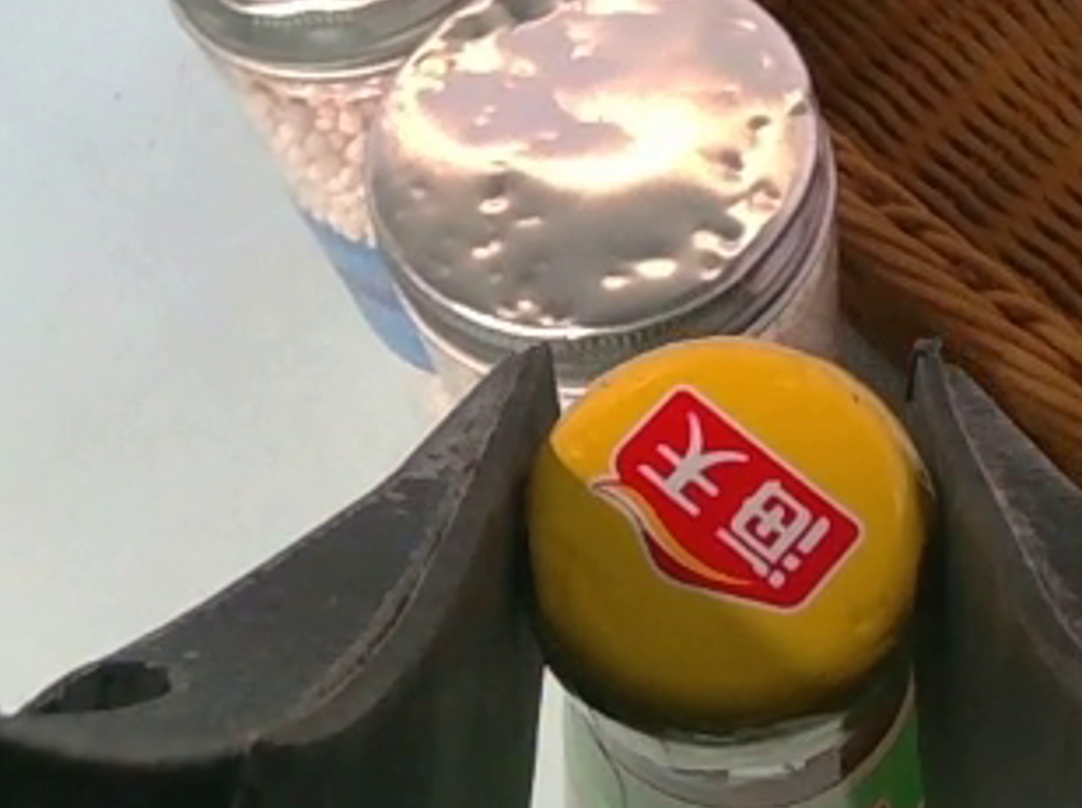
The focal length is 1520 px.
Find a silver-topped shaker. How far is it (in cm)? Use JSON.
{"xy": [597, 173], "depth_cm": 18.2}
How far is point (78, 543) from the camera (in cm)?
32.3
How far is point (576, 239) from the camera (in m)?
0.178
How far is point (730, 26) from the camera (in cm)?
19.3
